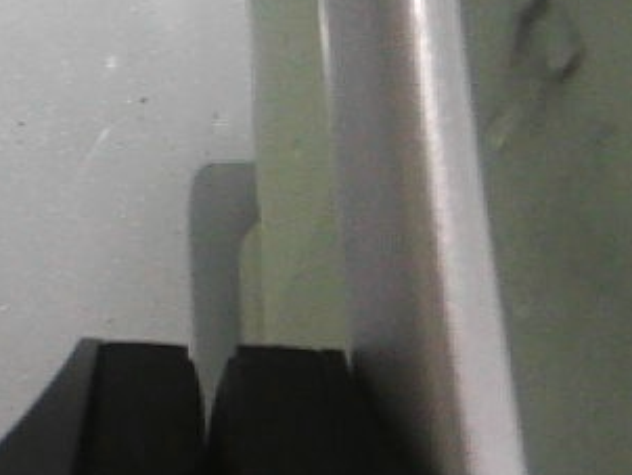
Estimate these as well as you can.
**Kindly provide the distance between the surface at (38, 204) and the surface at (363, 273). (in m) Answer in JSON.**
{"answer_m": 0.236}

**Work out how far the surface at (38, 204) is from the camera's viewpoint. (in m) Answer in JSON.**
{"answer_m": 0.335}

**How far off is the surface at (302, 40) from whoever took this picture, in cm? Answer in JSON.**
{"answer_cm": 17.9}

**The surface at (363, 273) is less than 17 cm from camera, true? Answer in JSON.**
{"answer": true}

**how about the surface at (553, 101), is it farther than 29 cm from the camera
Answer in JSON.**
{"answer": false}

